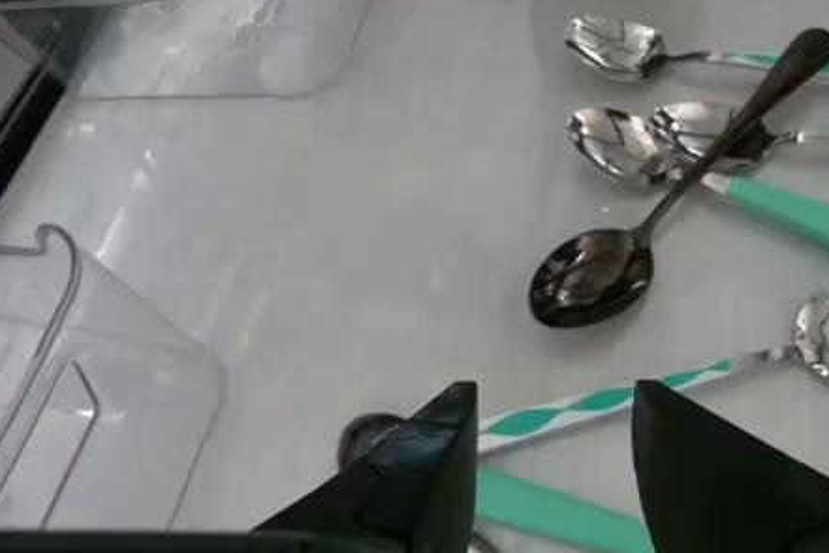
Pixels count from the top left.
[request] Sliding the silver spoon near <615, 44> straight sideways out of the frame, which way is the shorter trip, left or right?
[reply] right
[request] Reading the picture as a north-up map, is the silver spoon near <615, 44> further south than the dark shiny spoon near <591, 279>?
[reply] no
